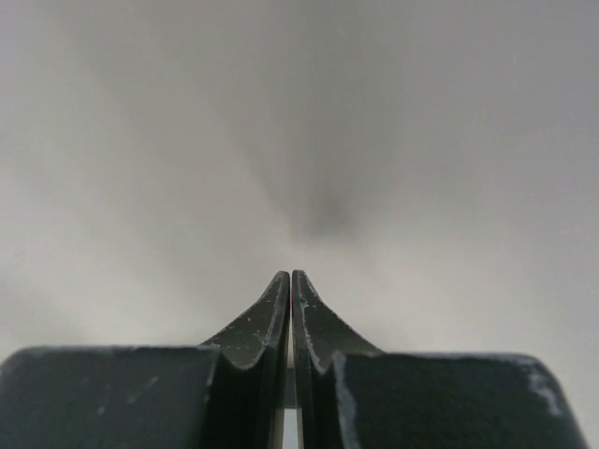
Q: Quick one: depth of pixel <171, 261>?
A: 18.9 cm.
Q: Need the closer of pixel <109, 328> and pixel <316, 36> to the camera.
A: Pixel <316, 36>.
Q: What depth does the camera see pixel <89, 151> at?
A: 16.1 cm.
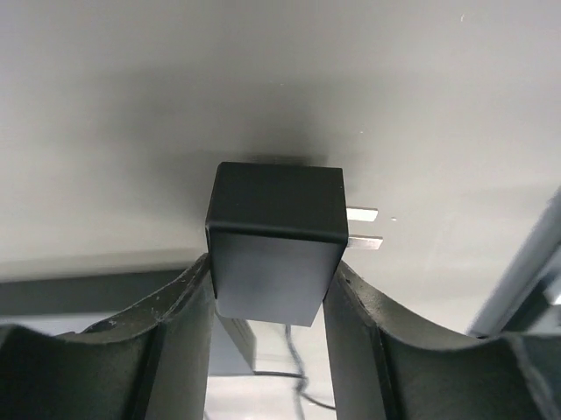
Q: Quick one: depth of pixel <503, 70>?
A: 10.6 cm.
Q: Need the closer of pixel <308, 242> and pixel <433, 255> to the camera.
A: Pixel <308, 242>.
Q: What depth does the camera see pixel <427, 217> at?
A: 15.6 cm.
